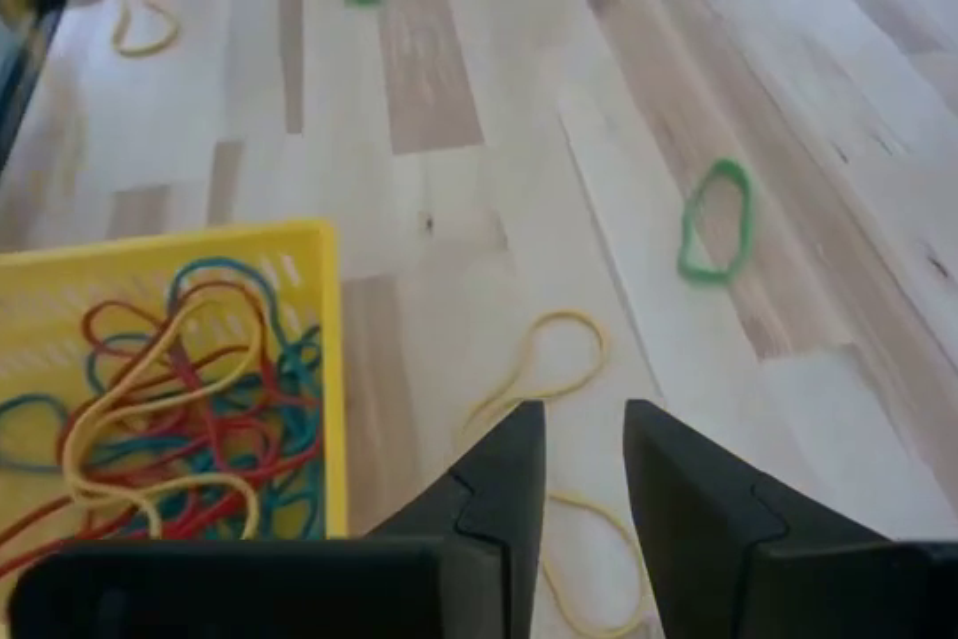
Your fingertips get to the shallow yellow plastic bin at pixel (29, 291) if you move the hand 173 mm to the left, 0 mm up and 80 mm forward.
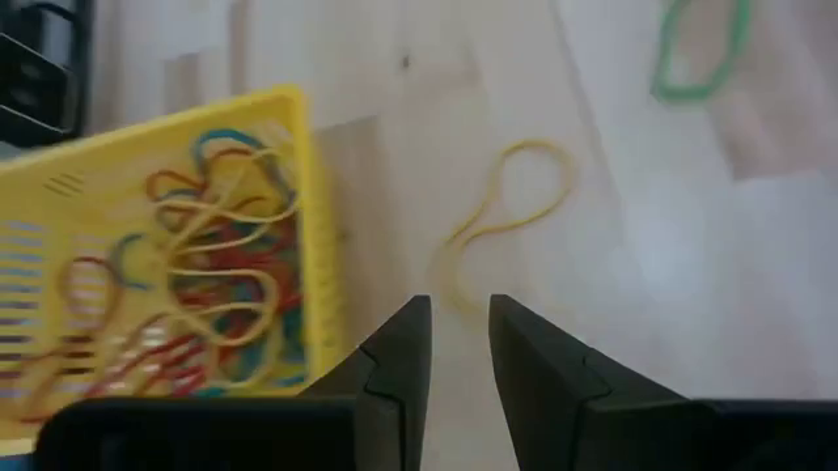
Your fingertips get to the shallow yellow plastic bin at pixel (73, 202) if you move the hand 173 mm to the left, 2 mm up and 95 mm forward.
